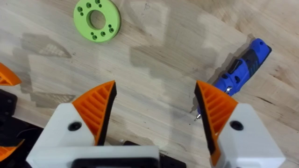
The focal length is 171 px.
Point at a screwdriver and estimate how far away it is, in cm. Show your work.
Position in the image: (238, 70)
Edge pixels: (234, 59), (252, 75)
Apparent span = √((252 − 234)² + (75 − 59)²) = 24 px
Real span ≈ 5.0 cm
Distance from the camera = focal length × real span ÷ apparent span = 171 × 5.0 ÷ 24 = 35.6 cm
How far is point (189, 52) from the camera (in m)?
0.381
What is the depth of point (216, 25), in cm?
35.8
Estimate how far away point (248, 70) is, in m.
0.357
